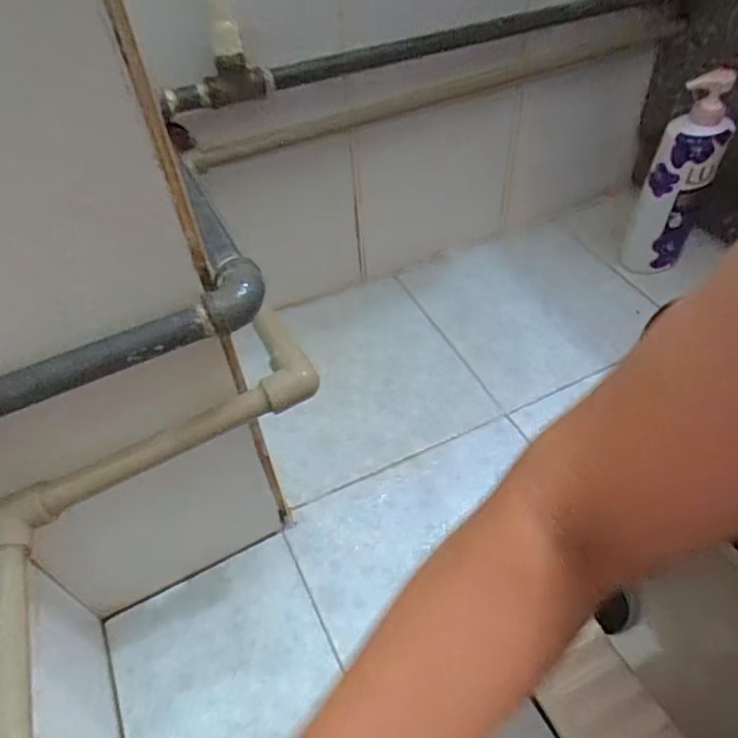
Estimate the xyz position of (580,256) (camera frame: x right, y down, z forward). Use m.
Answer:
(0.323, -0.172, 0.855)

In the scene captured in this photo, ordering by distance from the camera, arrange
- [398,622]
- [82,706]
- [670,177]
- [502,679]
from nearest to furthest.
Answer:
[502,679], [398,622], [82,706], [670,177]

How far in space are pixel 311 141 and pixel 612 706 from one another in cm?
64.0

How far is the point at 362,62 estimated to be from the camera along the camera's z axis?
0.599 meters

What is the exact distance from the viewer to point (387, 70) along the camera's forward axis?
0.623 meters

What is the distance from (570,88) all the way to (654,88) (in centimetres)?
17.7

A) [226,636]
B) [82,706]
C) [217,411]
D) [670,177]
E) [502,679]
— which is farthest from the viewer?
[670,177]

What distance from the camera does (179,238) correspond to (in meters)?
0.328

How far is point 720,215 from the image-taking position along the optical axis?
0.786m

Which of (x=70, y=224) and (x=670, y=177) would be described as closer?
(x=70, y=224)

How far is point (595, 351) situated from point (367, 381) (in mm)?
301

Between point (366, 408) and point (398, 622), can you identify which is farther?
point (366, 408)

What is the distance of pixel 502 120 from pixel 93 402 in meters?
0.650

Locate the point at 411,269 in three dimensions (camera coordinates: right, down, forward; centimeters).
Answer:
(6.7, -15.5, 87.2)

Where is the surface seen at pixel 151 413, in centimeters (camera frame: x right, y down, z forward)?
(-15.6, 3.2, 40.6)

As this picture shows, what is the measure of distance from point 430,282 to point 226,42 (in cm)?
43.2

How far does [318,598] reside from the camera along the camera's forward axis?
0.548m

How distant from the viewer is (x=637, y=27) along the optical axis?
0.753m

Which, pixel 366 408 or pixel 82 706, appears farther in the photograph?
pixel 366 408

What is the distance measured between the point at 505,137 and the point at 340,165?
0.263 m

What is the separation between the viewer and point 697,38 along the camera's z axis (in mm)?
818

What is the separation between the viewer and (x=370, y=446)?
0.661 metres

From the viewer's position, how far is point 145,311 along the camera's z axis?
341mm
